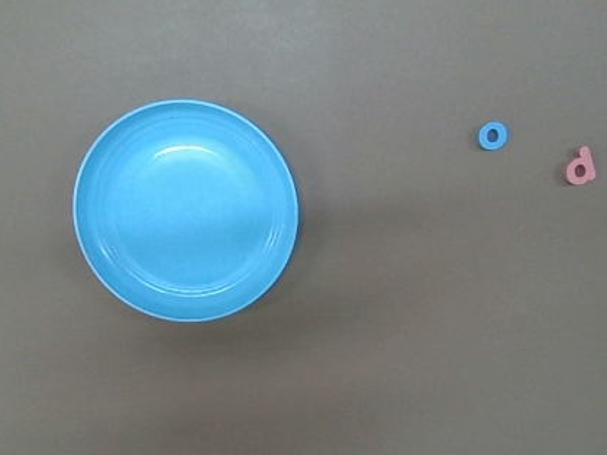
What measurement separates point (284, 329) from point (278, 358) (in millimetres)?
31

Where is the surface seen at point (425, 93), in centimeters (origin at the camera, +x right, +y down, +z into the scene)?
(10.5, -11.6, 51.4)

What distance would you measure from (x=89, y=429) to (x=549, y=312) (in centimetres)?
47.5

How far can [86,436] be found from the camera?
54.3 centimetres

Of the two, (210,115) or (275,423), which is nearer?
(210,115)

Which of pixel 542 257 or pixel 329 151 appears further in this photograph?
pixel 542 257

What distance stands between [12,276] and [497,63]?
0.481 meters

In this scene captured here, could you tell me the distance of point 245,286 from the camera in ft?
1.684

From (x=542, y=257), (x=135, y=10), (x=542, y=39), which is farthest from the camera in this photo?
(x=542, y=257)

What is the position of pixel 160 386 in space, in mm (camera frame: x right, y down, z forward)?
(-143, 158, 540)

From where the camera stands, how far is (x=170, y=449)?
55.4 cm

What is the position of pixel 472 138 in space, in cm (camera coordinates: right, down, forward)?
(15.0, -7.9, 52.6)

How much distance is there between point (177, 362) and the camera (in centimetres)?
53.8

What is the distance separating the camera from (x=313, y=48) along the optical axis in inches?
19.61

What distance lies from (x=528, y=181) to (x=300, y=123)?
0.708 ft

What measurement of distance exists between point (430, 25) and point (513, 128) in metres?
0.117

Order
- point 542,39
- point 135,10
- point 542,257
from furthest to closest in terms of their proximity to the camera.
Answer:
1. point 542,257
2. point 542,39
3. point 135,10

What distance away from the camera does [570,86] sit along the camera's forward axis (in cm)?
52.6

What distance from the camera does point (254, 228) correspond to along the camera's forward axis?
0.515 m

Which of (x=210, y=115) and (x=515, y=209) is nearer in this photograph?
(x=210, y=115)

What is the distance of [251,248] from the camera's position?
517mm

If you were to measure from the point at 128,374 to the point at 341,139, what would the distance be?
0.305m

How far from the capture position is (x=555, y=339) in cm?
57.1
